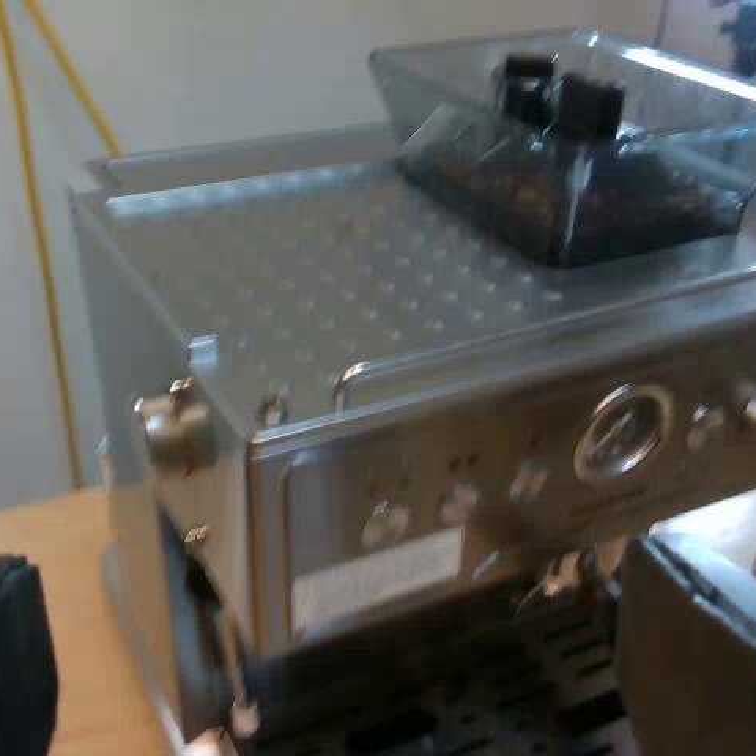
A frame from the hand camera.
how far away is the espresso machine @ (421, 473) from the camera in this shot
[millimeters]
318 mm
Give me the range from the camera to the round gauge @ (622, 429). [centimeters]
35.2 cm
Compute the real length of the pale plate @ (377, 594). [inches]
2.6 in
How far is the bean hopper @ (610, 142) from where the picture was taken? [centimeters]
35.3 cm
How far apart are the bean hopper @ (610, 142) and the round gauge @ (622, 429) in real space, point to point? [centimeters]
10.5 cm
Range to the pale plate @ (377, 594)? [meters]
0.339 m
